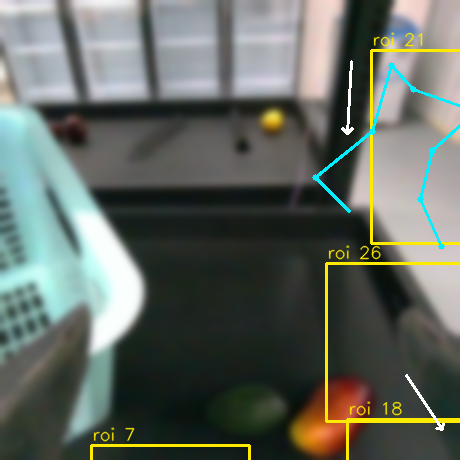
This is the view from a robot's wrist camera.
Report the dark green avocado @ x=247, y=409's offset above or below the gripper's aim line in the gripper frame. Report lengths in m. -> down: 0.337m
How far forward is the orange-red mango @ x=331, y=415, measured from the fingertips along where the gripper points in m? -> 0.196m
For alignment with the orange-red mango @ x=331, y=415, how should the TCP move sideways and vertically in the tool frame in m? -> right: 0.125m / down: 0.325m
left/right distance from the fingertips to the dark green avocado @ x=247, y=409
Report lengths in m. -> right: 0.031m
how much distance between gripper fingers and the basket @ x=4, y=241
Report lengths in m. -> 0.390m
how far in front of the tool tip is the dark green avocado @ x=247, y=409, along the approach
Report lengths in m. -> 0.211m
